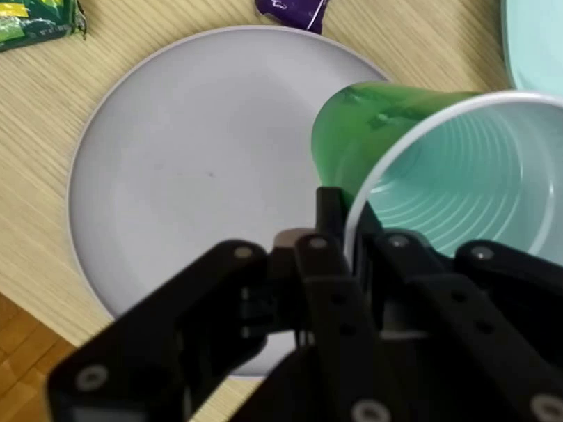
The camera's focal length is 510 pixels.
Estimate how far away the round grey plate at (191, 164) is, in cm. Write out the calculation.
Actual size ≈ 23.9 cm
Opposite edges: (68, 215), (380, 70)
Size in the image = √((380 − 68)² + (215 − 70)²) = 344 px
Distance from the camera = focal length × actual size / size in the image = 510 × 23.9 / 344 = 35.4 cm
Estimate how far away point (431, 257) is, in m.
0.124
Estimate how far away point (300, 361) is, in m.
0.092
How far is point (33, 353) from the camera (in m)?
1.288
